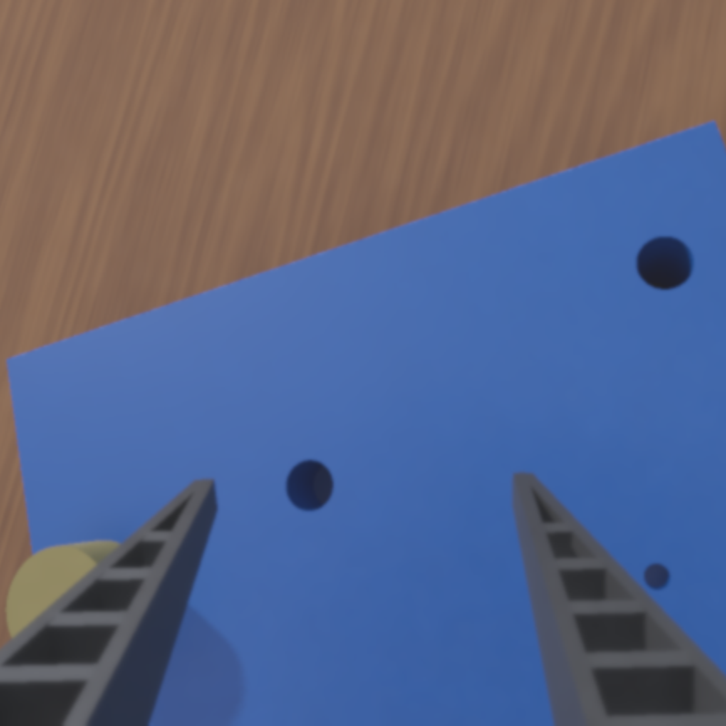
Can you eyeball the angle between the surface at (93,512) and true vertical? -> 90 deg
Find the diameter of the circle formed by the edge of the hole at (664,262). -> 14 mm
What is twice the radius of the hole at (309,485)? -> 14 mm
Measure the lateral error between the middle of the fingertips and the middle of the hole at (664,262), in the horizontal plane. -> 87 mm
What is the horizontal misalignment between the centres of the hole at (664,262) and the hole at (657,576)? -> 77 mm
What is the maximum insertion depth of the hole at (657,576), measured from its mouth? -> 5 mm
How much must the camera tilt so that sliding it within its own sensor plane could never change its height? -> 19 deg
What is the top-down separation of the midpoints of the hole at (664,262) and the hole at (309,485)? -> 110 mm
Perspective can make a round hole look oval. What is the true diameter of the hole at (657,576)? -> 6 mm
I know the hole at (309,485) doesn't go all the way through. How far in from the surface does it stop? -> 22 mm
